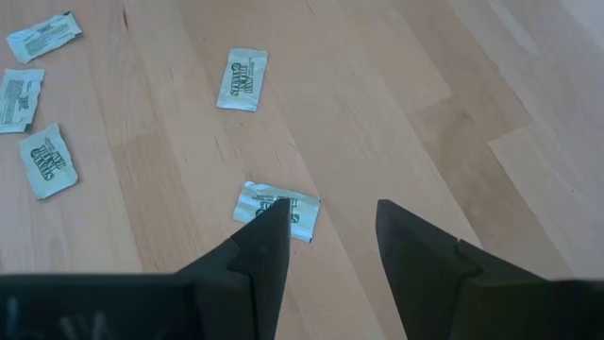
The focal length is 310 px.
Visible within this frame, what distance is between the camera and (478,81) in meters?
0.266

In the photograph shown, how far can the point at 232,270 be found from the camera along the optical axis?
61 millimetres

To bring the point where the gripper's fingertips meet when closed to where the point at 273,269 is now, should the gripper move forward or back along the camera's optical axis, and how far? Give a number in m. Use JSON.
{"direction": "back", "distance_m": 0.025}

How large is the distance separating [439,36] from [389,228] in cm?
25.6

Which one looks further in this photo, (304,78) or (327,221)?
(304,78)

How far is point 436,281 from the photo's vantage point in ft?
0.222

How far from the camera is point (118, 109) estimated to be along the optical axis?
26.1 centimetres

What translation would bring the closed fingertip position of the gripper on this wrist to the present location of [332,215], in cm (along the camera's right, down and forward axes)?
(1.3, 1.6, 12.4)

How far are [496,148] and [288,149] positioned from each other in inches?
6.67

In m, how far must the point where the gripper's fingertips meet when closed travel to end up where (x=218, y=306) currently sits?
0.067

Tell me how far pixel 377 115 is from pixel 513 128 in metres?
0.114

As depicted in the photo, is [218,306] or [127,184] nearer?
[218,306]

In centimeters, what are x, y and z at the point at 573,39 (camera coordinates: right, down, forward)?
(24.9, -12.0, 27.8)

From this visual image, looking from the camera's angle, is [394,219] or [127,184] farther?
[127,184]

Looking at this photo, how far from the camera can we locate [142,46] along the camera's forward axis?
280 millimetres

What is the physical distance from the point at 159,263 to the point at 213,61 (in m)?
0.175

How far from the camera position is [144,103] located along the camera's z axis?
262 millimetres

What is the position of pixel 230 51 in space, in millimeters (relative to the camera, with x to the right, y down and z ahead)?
(-65, -107, 278)

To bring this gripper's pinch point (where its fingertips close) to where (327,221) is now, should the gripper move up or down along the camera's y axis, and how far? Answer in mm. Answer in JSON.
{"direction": "down", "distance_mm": 20}

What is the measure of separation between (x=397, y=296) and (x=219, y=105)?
0.718 feet

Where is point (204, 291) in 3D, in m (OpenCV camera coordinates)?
(-0.013, 0.017, 0.042)

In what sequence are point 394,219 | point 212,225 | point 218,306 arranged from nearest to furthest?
point 218,306, point 394,219, point 212,225

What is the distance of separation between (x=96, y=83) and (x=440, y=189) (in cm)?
30.5

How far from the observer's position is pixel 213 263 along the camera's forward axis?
0.064 metres

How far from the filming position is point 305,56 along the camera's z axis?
0.276 metres

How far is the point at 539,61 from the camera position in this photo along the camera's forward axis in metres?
0.272

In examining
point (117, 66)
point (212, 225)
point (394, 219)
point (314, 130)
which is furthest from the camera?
point (117, 66)
